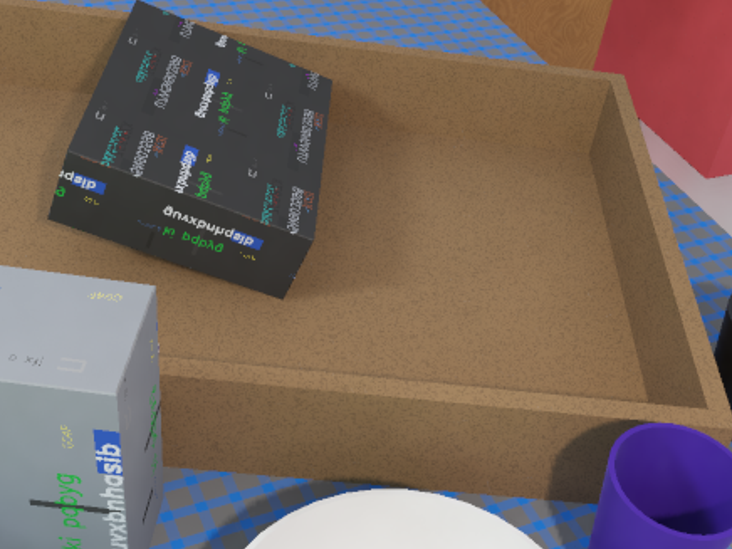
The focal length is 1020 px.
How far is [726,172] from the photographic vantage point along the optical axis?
2.178 m

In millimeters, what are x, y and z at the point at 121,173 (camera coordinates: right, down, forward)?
(-150, -62, 641)

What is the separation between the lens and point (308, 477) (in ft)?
1.933

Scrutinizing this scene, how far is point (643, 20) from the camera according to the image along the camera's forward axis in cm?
226.0

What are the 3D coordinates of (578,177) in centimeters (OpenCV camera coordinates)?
(18.0, -8.2, 86.5)

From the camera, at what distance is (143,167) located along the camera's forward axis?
65.0 centimetres

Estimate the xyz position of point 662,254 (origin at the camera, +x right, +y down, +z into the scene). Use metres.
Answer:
(0.196, -0.013, 0.670)

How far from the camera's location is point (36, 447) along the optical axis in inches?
17.38

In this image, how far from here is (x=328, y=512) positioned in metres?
0.505

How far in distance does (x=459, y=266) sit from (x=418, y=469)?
21.2 cm

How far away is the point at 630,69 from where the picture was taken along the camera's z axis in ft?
7.648

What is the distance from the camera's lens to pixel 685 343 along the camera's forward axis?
0.609 m

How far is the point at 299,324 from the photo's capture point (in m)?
0.686

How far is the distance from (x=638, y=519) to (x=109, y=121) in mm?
413
